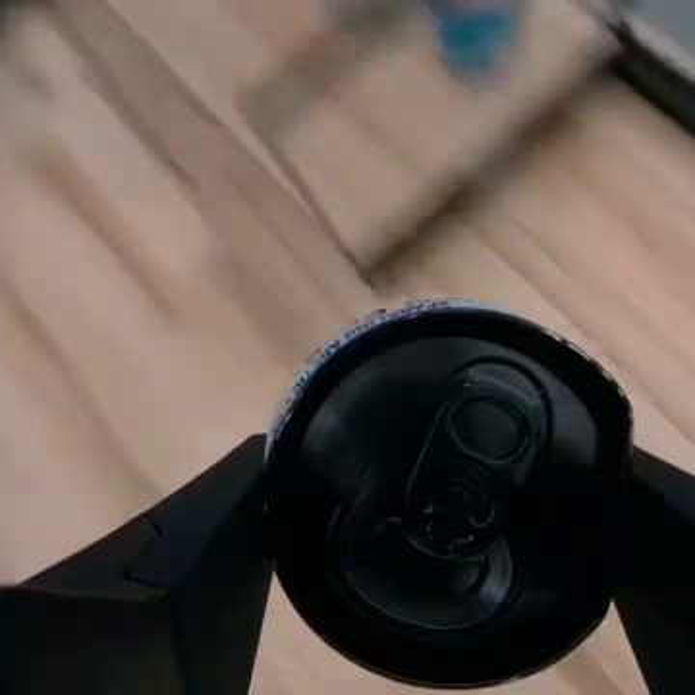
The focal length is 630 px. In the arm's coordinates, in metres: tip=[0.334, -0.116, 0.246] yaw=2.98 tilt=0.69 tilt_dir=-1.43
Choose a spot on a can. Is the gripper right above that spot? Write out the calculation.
Can: pixel (448, 491)
Where the gripper would land: (440, 457)
Offset right in the image ~ 0.004 m
Offset up in the image ~ -0.007 m
Image right, in the arm's axes = (cos(yaw), sin(yaw)) = (cos(2.98), sin(2.98)) = (-0.987, 0.161)
Image up, in the arm's axes = (-sin(yaw), cos(yaw)) = (-0.161, -0.987)
Move = offset right * image right + offset up * image up = 0.004 * (-0.987, 0.161) + (-0.007) * (-0.161, -0.987) = (-0.003, 0.008) m
Goal = tip + move = (0.334, -0.116) + (-0.003, 0.008) = (0.331, -0.108) m
Length of the move = sqrt((-0.003)**2 + 0.008**2) = 0.009 m
Lined up (within 0.02 m)? 0.009 < 0.02, so yes
